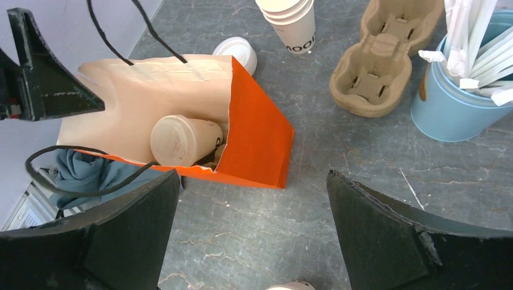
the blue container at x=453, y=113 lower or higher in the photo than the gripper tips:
higher
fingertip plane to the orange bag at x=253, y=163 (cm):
10.9
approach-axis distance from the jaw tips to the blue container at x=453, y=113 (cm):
14.7
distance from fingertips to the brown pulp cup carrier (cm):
36.7
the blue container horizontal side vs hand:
right
